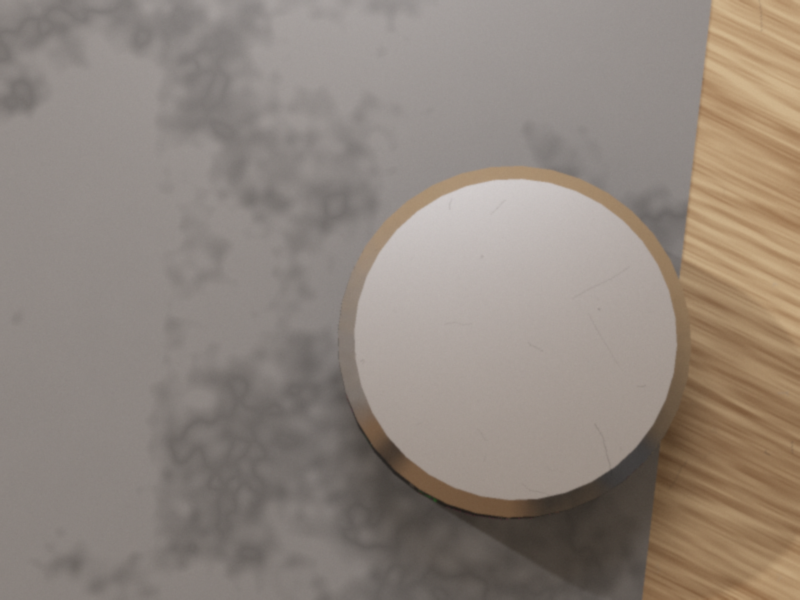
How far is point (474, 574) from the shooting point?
0.51 m

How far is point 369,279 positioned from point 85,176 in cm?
8.7

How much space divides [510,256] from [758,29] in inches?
3.94

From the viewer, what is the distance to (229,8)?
1.740ft

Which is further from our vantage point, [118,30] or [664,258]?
[118,30]

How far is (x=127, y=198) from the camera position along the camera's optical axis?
524 millimetres

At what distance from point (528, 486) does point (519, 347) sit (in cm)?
3.3

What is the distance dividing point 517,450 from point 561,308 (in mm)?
36

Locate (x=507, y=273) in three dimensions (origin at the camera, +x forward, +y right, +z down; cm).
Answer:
(48.7, 2.6, -0.6)

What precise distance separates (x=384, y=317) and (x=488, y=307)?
0.082 feet

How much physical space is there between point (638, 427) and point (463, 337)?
0.05 metres

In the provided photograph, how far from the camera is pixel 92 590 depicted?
0.51 m

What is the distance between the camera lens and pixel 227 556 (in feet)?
1.68

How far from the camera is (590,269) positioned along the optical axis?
487 millimetres

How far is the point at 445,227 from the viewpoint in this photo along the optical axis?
488 mm

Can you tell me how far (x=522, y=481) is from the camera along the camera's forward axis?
48.1cm

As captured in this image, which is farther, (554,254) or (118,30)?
(118,30)

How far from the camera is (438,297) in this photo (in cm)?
48.6

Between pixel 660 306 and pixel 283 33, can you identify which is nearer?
pixel 660 306

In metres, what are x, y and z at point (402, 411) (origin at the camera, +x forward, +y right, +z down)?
(0.483, 0.001, 0.026)

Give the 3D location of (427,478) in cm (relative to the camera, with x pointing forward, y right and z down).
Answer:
(48.2, 0.7, 4.2)
